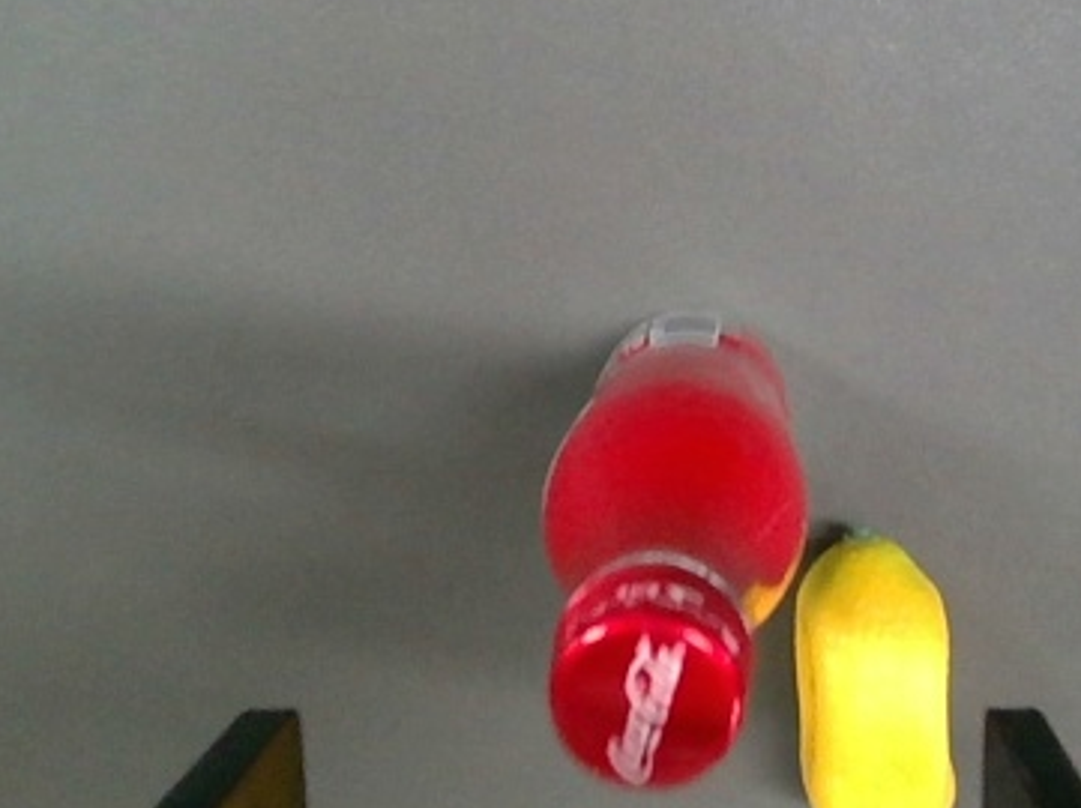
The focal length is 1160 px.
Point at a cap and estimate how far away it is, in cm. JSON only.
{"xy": [651, 641], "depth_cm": 14.4}
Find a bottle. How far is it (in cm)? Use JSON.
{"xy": [672, 498], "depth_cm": 18.0}
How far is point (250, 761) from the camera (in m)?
0.127
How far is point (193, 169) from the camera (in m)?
0.313
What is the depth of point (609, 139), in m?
0.311
